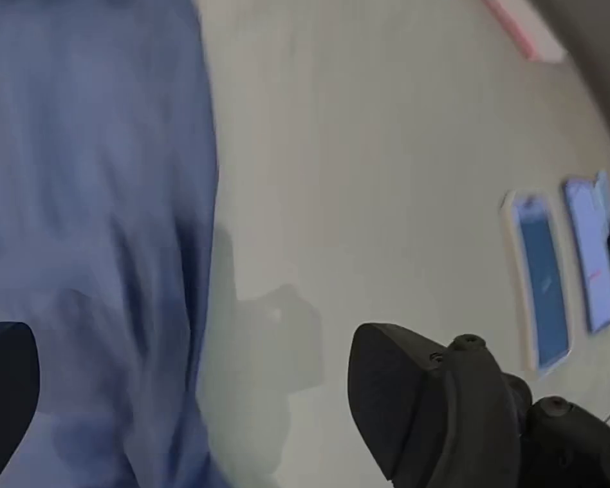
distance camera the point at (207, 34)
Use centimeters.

about 24.7 centimeters

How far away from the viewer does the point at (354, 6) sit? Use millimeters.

about 322 millimeters

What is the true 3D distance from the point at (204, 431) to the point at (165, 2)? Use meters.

about 0.306 meters

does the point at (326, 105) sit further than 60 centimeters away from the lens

no

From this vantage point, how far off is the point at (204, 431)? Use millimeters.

about 181 millimeters

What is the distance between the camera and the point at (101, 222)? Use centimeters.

about 18.1 centimeters

